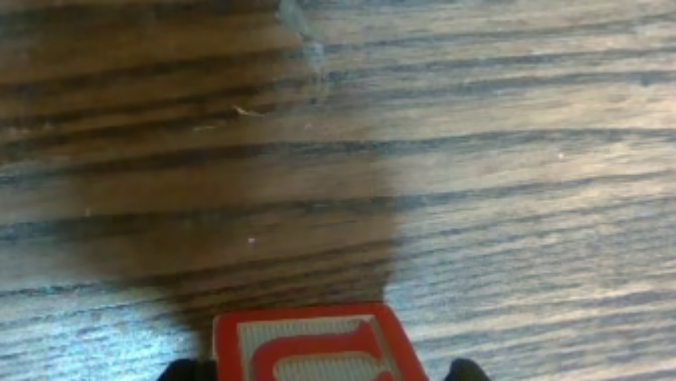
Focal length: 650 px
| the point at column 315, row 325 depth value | 98mm |
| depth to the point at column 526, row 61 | 103mm |
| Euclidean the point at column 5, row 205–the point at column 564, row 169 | 89mm |
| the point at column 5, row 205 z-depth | 91mm |
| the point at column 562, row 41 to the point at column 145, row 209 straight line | 69mm |
